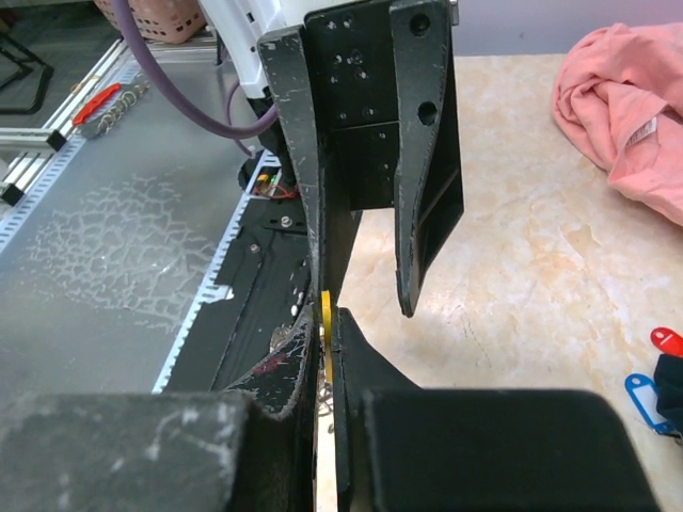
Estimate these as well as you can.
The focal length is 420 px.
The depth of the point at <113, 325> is 49 centimeters.
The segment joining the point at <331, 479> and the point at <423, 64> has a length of 15 centimeters.
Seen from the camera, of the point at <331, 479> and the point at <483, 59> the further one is the point at <483, 59>.
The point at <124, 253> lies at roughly 55 centimeters from the camera.
